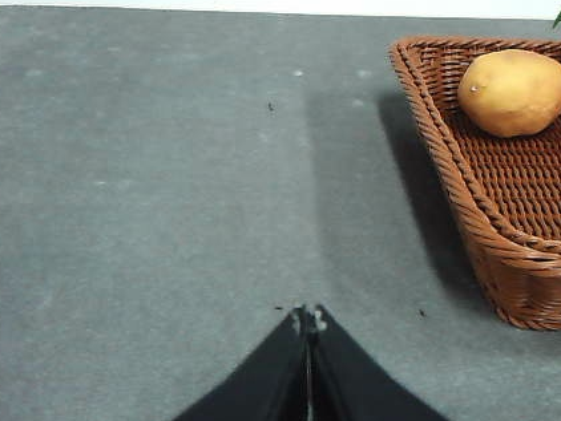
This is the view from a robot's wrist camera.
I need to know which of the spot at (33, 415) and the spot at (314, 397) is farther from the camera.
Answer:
The spot at (33, 415)
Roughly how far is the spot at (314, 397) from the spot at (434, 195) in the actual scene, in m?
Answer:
0.300 m
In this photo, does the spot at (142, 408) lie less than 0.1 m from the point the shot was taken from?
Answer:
Nope
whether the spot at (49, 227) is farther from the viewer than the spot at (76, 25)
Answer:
Nope
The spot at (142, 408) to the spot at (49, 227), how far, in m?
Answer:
0.144 m
